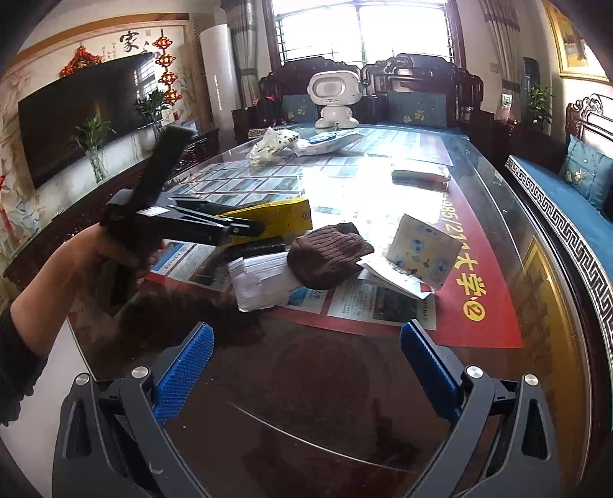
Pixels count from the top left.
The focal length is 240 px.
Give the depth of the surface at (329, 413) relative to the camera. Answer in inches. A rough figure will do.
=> 5 in
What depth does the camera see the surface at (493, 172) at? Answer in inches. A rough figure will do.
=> 18 in
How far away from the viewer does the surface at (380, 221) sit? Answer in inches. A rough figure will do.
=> 12 in
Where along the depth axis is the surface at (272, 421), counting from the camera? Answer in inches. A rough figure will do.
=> 5 in
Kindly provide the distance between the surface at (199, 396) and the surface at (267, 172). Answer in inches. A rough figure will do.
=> 20 in
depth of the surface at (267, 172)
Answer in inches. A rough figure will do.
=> 21 in
